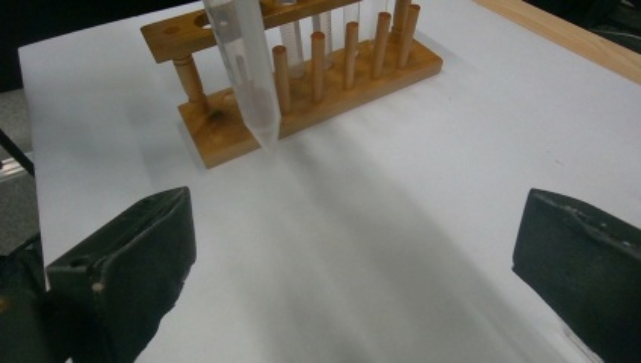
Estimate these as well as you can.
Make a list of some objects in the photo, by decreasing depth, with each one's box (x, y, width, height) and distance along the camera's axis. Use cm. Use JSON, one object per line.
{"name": "wooden test tube rack", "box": [141, 0, 302, 168], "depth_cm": 30.0}
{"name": "glass test tube", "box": [311, 12, 22, 56], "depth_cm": 26.4}
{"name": "glass test tube", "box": [277, 0, 27, 79], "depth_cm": 26.0}

